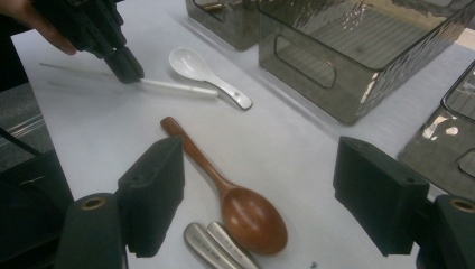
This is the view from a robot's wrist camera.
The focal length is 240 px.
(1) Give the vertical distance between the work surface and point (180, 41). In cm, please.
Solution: 0.0 centimeters
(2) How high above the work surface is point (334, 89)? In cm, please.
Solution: 3.8 centimeters
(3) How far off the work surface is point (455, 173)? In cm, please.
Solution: 2.9 centimeters
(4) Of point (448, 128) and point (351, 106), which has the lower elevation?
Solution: Point (351, 106)
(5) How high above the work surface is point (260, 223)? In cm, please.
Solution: 2.7 centimeters
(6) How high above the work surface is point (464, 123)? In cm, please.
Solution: 7.4 centimeters
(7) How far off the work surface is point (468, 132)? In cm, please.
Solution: 6.8 centimeters
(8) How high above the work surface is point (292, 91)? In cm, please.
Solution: 0.0 centimeters
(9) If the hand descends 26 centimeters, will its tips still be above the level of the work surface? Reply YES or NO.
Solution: NO
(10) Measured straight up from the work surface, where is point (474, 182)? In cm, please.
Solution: 3.0 centimeters
